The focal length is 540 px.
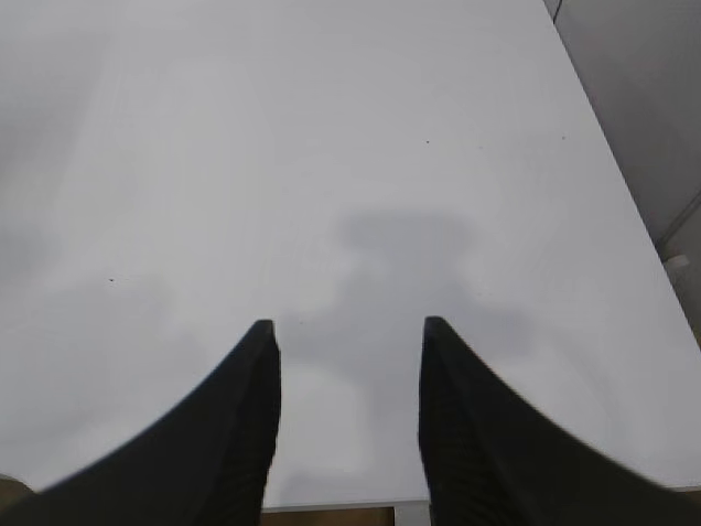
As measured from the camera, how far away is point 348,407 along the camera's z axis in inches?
12.69

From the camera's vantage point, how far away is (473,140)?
0.437m

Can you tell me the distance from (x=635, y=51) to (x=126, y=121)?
19.06 inches

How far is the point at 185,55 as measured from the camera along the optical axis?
0.476 metres

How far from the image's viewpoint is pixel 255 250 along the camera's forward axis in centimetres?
37.5

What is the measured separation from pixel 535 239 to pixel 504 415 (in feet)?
1.080

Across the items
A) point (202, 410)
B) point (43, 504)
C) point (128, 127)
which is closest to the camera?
point (43, 504)

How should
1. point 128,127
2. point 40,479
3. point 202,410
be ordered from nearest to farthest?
point 202,410 < point 40,479 < point 128,127

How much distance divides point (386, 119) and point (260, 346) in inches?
14.61

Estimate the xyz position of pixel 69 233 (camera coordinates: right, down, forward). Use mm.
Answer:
(-194, -21, 377)

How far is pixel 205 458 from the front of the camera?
70 mm

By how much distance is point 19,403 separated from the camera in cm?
31.6

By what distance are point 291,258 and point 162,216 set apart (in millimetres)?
99

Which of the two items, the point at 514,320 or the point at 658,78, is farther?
the point at 658,78

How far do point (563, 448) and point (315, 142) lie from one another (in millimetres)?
380

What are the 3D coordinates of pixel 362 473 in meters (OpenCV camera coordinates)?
(0.006, 0.116, 0.304)

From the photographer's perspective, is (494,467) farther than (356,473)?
No

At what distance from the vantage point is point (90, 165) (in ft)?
1.338

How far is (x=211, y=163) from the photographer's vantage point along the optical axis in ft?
1.357

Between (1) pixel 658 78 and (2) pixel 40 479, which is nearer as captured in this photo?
(2) pixel 40 479

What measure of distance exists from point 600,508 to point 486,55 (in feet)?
1.621

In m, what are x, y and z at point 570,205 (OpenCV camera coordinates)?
(0.165, -0.043, 0.406)

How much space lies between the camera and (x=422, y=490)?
301 millimetres
